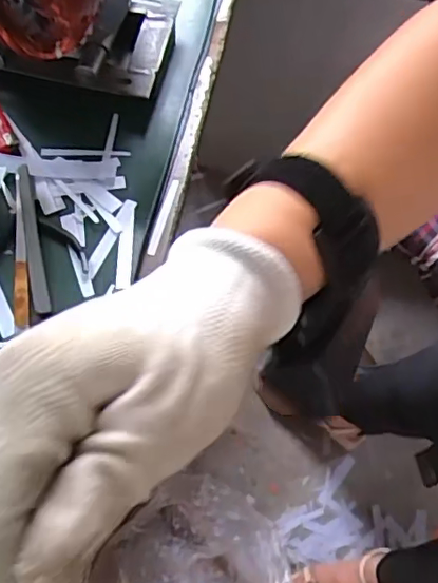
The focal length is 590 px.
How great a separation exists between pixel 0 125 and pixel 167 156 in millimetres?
154

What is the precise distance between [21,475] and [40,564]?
2.1 centimetres

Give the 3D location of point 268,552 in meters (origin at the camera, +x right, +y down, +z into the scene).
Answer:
(0.077, 0.402, 0.940)

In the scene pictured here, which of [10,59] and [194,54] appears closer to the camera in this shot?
[10,59]

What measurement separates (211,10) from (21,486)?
0.61 meters

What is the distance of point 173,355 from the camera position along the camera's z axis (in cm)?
16.3

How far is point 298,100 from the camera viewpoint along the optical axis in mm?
1199

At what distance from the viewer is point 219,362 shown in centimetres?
17.1

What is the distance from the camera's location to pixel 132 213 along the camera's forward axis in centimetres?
50.6

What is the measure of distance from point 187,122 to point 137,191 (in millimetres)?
95

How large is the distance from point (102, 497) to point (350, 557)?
115.6 cm

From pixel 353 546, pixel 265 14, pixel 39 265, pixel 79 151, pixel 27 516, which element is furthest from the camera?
pixel 353 546

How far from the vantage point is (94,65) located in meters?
0.51

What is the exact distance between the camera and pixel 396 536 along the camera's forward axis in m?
1.17

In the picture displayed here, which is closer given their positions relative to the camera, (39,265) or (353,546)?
(39,265)

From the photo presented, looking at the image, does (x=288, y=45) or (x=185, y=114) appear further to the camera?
(x=288, y=45)

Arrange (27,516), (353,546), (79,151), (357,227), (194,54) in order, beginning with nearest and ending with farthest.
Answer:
(27,516), (357,227), (79,151), (194,54), (353,546)

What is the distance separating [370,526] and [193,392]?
116.9 cm

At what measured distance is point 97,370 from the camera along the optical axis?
0.517 feet

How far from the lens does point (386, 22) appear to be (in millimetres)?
1042

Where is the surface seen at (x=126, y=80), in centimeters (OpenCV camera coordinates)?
(-8.6, -19.6, 53.4)

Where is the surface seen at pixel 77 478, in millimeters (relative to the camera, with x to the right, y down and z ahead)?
(-37, 48, 156)

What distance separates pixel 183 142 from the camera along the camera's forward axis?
551mm
